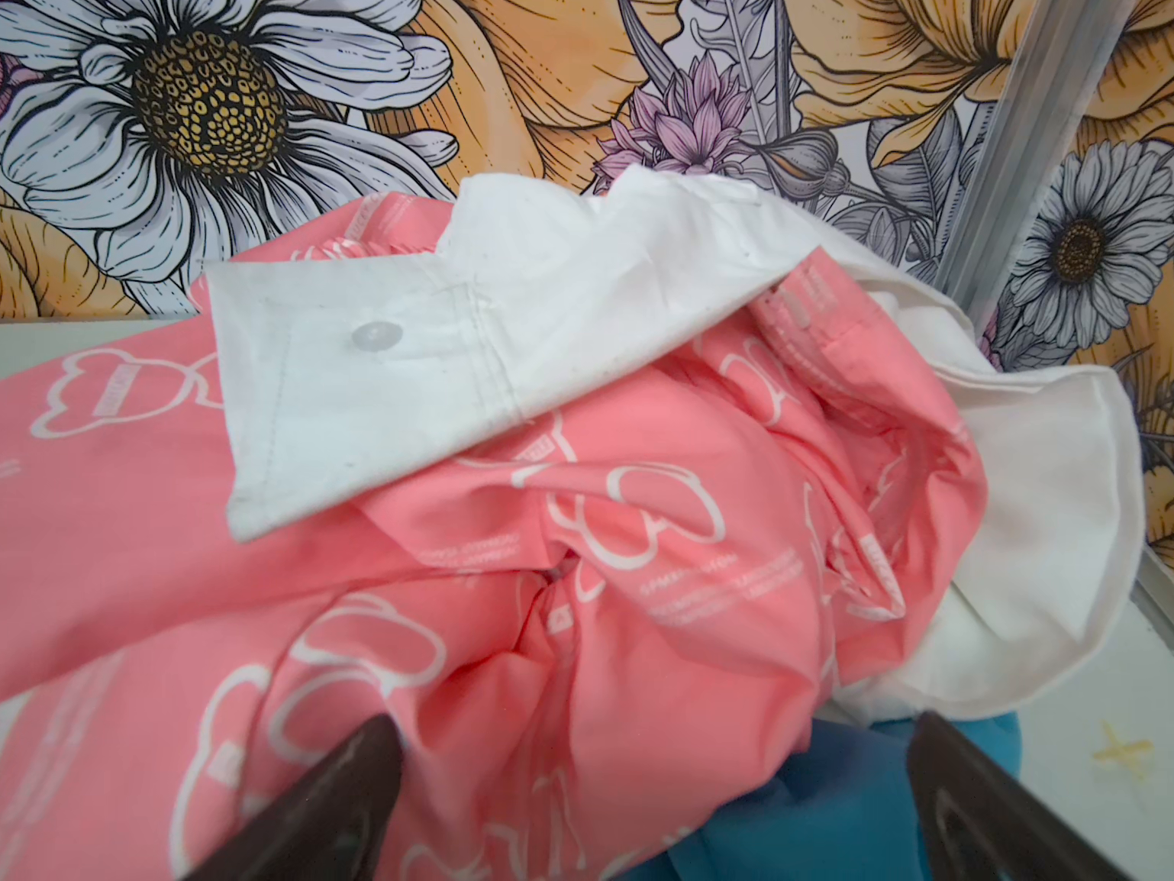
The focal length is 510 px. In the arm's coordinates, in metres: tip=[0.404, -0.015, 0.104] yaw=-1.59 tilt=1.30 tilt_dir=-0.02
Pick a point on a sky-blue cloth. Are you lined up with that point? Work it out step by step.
Sky-blue cloth: pixel (830, 798)
Where the gripper would land if it went straight down: (648, 784)
Offset right in the image ~ 0.043 m
Offset up in the image ~ 0.002 m
Image right, in the arm's axes = (cos(yaw), sin(yaw)) = (cos(-1.59), sin(-1.59)) = (-0.019, -1.000)
Image up, in the arm's axes = (-sin(yaw), cos(yaw)) = (1.000, -0.019)
Move = offset right * image right + offset up * image up = 0.043 * (-0.019, -1.000) + 0.002 * (1.000, -0.019) = (0.001, -0.043) m
Target = tip + move = (0.404, -0.015) + (0.001, -0.043) = (0.405, -0.058) m
Distance to move = sqrt(0.001**2 + (-0.043)**2) = 0.043 m
Lined up (within 0.02 m)? 0.043 >= 0.02, so no
